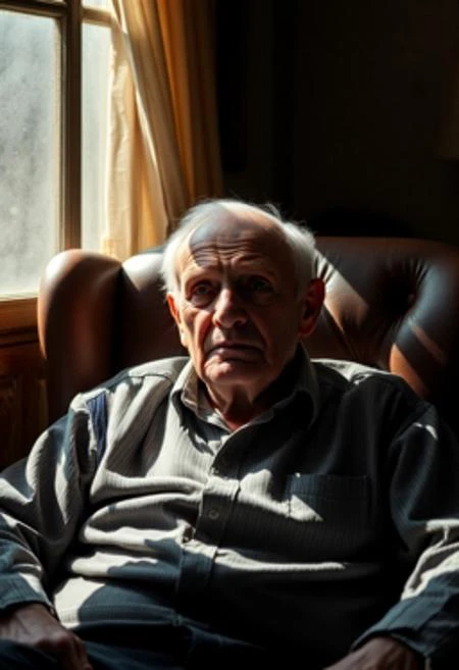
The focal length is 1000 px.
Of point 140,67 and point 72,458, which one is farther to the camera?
point 140,67

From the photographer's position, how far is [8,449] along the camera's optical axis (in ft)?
8.07

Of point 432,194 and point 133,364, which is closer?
point 133,364

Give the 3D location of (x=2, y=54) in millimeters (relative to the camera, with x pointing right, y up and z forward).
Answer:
(-551, 681, 2422)

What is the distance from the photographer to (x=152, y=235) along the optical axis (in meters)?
2.70

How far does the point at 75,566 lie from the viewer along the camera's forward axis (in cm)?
160

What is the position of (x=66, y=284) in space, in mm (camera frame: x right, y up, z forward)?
(-319, 100, 1954)

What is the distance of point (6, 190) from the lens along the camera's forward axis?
8.14 feet

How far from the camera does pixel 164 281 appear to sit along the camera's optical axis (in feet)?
6.53

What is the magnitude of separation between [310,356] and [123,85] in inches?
42.7

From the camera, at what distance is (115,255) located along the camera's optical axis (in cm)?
264

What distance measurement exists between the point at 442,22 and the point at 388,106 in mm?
304

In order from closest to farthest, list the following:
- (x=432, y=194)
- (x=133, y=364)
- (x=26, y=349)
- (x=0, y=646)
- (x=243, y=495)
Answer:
1. (x=0, y=646)
2. (x=243, y=495)
3. (x=133, y=364)
4. (x=26, y=349)
5. (x=432, y=194)

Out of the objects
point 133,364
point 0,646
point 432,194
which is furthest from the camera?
point 432,194

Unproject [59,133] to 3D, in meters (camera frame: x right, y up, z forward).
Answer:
(-0.44, 0.52, 2.58)

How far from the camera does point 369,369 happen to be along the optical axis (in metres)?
1.70

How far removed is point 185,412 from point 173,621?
0.36 m

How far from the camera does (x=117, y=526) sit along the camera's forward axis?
161 centimetres

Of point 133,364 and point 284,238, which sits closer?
point 284,238

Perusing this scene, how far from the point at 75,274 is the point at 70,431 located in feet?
1.40

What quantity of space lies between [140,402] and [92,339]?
0.31 metres

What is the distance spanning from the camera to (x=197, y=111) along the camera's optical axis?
9.21 ft

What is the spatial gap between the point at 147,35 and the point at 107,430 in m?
1.34
